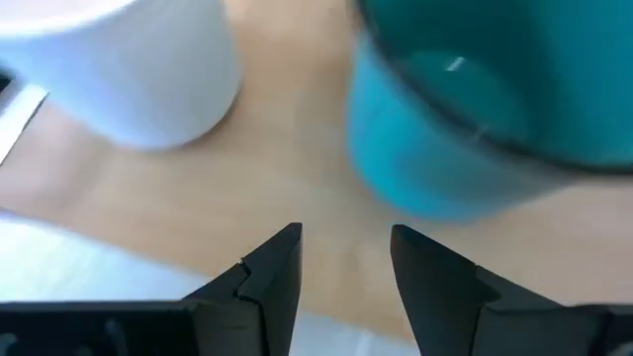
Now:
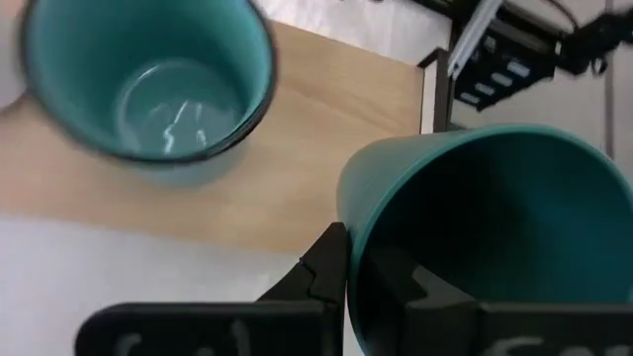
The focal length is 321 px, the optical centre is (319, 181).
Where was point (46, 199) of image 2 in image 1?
[225, 255]
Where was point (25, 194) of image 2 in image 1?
[203, 246]
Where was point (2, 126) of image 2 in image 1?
[191, 159]
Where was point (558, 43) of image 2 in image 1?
out of view
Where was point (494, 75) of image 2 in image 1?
out of view
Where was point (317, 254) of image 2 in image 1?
on the gripper
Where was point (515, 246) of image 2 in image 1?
out of view
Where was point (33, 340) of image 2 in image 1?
out of view
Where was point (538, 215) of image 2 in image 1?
out of view
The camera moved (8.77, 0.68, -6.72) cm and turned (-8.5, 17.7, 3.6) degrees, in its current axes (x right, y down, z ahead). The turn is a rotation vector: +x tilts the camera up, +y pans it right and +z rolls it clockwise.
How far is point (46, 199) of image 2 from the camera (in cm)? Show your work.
In image 1: (225, 255)
Lens distortion: small
Without the rotation = (225, 255) rotated by (8.5, -17.7, -3.6) degrees = (111, 223)
Shift in x = 111 − 46 = 65 px
Pixels from centre = 111 − 319 = -208 px
Depth = (focal length × move right − pixels from centre × move ahead) ÷ shift = (321 × 8.77 − (-208) × (-6.72)) ÷ 65 = (2815.17 − 1397.76) ÷ 65 = 1417.41 ÷ 65 = 21.8 cm
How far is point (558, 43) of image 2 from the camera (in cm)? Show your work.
In image 1: out of view, so can't triangulate
Depth by eye ≈ 61.6 cm
